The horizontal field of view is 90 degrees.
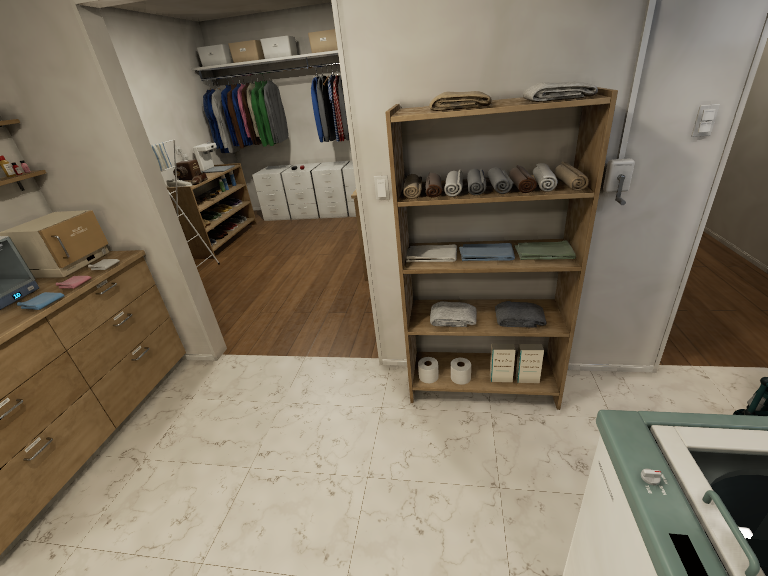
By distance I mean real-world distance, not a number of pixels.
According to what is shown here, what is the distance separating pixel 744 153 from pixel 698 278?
3.949 feet

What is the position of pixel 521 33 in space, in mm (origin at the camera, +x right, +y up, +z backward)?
(544, 1007, -1518)

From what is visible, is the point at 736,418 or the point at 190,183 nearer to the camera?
the point at 736,418

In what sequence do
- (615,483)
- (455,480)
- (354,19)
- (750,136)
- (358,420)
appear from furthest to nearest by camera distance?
(750,136), (358,420), (455,480), (354,19), (615,483)

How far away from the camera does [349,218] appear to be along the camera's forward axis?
5100 millimetres

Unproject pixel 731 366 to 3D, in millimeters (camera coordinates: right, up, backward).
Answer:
(1984, -448, -2189)

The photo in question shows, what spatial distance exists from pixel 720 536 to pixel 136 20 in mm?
5306

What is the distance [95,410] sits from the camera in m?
2.01

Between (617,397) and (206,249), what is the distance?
13.315 feet

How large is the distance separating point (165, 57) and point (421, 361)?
437.2 cm

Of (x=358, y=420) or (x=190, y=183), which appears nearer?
(x=358, y=420)

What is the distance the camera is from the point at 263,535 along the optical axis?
1.62 meters

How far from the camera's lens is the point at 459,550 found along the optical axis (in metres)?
1.50

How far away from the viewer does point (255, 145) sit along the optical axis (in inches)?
211.21

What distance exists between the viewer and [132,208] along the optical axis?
86.11 inches

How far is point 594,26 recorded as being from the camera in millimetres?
1473

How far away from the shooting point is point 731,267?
3113mm

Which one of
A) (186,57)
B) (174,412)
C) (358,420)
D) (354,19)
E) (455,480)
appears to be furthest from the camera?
(186,57)

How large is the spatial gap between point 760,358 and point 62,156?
13.426 feet

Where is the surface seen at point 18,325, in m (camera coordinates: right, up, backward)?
(-1.561, -0.160, -1.638)

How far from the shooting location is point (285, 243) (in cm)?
453.2

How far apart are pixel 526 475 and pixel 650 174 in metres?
1.46

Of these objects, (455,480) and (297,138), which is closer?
(455,480)
